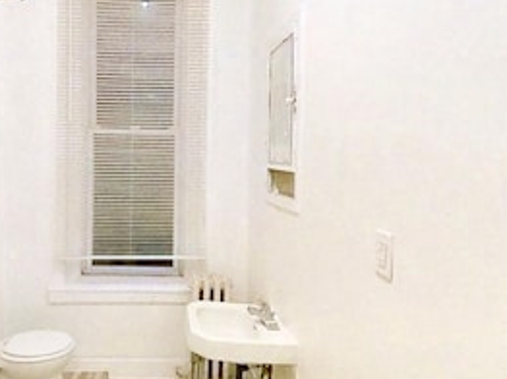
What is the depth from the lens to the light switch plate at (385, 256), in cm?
198.1
